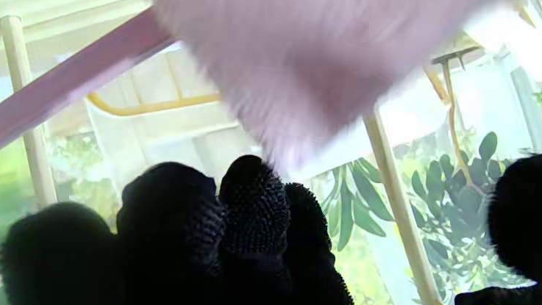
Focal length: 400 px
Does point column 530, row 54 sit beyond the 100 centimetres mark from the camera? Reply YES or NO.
NO.
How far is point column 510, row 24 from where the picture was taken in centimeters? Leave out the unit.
69.7
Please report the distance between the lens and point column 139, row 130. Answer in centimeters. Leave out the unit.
49.1
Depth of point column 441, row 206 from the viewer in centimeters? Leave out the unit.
61.5
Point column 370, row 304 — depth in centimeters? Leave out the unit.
51.6
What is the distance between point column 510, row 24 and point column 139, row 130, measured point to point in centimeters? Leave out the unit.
62.2
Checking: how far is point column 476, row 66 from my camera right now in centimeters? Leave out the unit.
65.6
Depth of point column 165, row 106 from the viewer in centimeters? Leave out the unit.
51.3
